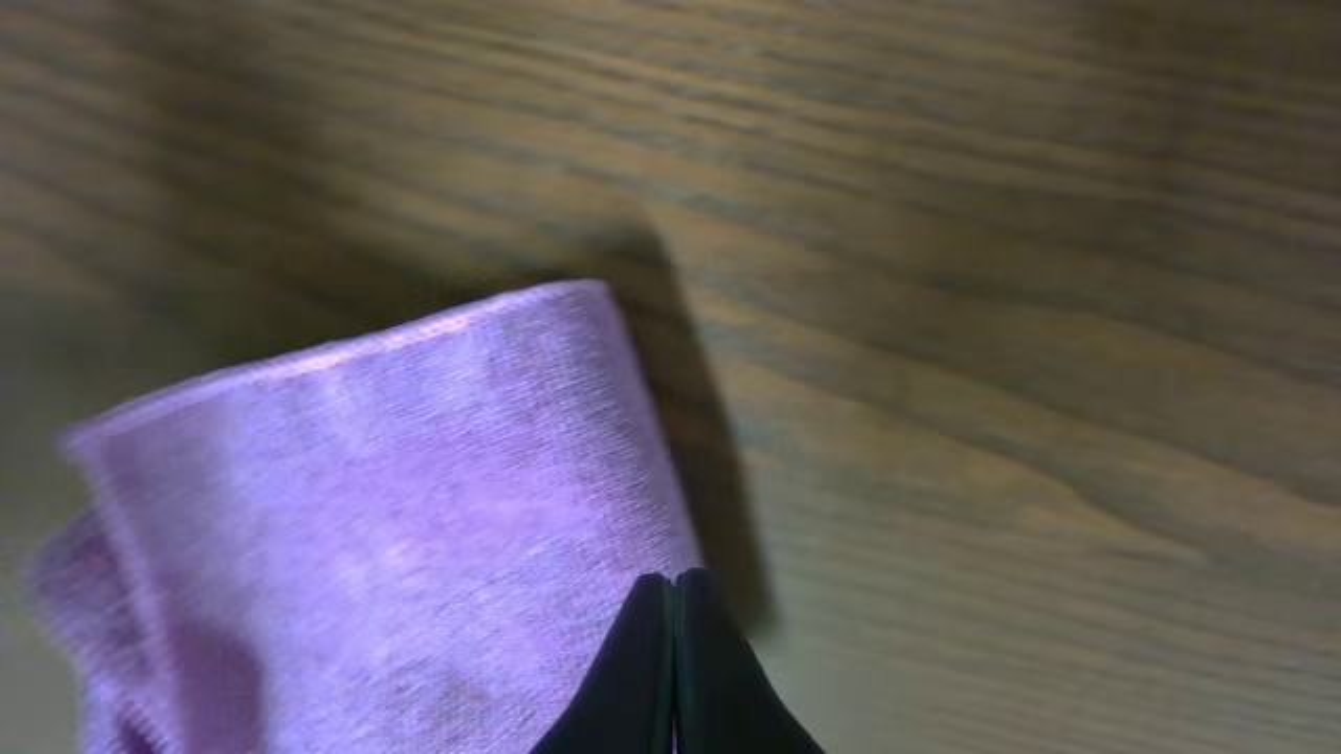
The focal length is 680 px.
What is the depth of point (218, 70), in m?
0.185
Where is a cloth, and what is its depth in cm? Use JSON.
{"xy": [361, 547], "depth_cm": 17.5}
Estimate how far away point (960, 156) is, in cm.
16.1
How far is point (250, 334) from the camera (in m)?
0.187
